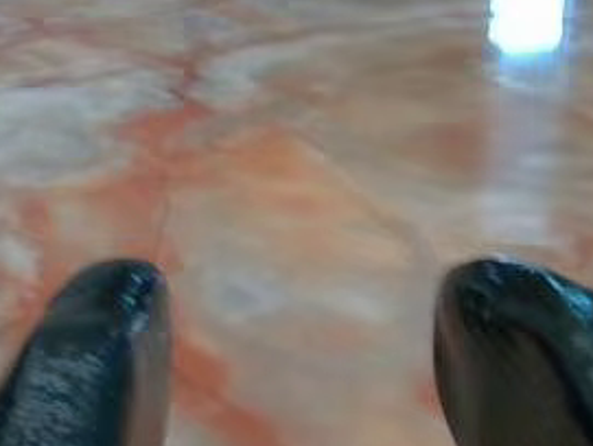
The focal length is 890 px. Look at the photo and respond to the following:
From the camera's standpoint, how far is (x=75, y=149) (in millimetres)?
443

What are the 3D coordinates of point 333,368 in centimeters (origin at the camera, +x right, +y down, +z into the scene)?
(1.0, 4.2, 25.6)

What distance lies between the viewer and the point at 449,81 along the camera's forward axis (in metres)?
0.51

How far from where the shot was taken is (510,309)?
0.09 metres

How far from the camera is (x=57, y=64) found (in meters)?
0.60

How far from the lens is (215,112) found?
0.48 metres

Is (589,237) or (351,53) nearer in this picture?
(589,237)

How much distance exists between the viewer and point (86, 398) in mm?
64

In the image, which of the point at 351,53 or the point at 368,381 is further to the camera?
the point at 351,53

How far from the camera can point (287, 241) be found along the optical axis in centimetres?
33.5

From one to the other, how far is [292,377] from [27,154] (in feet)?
0.81

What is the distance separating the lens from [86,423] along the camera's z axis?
62 millimetres

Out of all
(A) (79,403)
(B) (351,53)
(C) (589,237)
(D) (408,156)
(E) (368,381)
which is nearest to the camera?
(A) (79,403)

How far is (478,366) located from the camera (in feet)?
0.29

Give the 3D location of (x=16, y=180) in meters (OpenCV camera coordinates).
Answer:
(-0.133, -0.021, 0.410)

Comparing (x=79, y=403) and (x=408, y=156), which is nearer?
(x=79, y=403)

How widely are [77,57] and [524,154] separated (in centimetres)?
34.1

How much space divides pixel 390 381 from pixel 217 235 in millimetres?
116

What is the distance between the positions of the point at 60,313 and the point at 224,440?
157 millimetres

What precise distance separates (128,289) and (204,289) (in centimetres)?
21.9

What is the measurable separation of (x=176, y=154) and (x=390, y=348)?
7.76 inches

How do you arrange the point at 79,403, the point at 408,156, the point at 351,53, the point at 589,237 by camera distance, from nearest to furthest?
the point at 79,403, the point at 589,237, the point at 408,156, the point at 351,53

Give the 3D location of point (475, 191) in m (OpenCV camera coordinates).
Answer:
(0.070, -0.012, 0.368)
